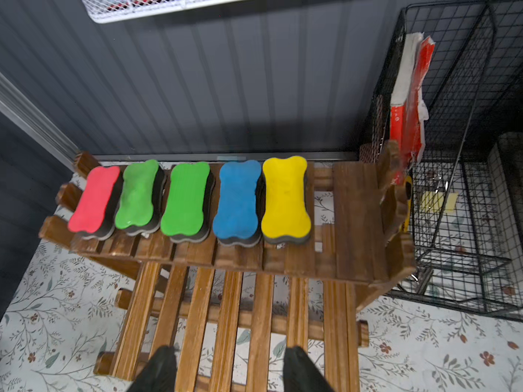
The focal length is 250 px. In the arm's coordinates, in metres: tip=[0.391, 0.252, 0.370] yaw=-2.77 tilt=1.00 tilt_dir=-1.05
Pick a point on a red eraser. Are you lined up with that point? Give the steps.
Red eraser: at (93, 216)
Where the gripper would land if lowered straight down: (283, 366)
Error right in the picture ≈ -0.152 m
Error up in the picture ≈ 0.115 m
Picture right, in the arm's axes = (cos(yaw), sin(yaw)) = (cos(-2.77), sin(-2.77)) = (-0.932, -0.363)
Picture up, in the arm's axes = (-sin(yaw), cos(yaw)) = (0.363, -0.932)
Move = error right × picture right + error up × picture up = -0.152 × (-0.932, -0.363) + 0.115 × (0.363, -0.932) = (0.183, -0.052) m
Target = tip + move = (0.391, 0.252) + (0.183, -0.052) = (0.574, 0.200) m
Distance to move = √(0.183² + (-0.052)²) = 0.190 m
Lined up (within 0.02 m)? 0.190 ≥ 0.02, so no
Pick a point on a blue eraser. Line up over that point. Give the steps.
Blue eraser: at (236, 224)
Where the gripper would land if lowered straight down: (283, 366)
Error right in the picture ≈ -0.013 m
Error up in the picture ≈ 0.092 m
Picture right, in the arm's axes = (cos(yaw), sin(yaw)) = (cos(-2.77), sin(-2.77)) = (-0.932, -0.363)
Picture up, in the arm's axes = (-sin(yaw), cos(yaw)) = (0.363, -0.932)
Move = error right × picture right + error up × picture up = -0.013 × (-0.932, -0.363) + 0.092 × (0.363, -0.932) = (0.046, -0.081) m
Target = tip + move = (0.391, 0.252) + (0.046, -0.081) = (0.437, 0.171) m
Distance to move = √(0.046² + (-0.081)²) = 0.093 m
Lined up before the move (within 0.02 m)? 0.093 ≥ 0.02, so no
